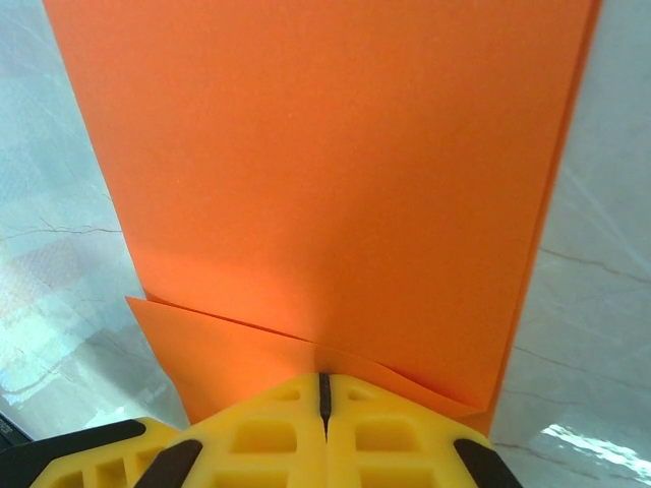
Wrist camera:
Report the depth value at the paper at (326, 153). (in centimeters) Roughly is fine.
Roughly 7 cm
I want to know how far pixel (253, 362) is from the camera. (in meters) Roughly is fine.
Roughly 0.10 m
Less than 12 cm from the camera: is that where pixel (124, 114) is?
Yes
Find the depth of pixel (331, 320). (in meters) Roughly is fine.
Roughly 0.08 m
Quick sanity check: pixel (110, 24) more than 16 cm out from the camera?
No
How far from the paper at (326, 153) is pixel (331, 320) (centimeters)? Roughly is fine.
Roughly 4 cm
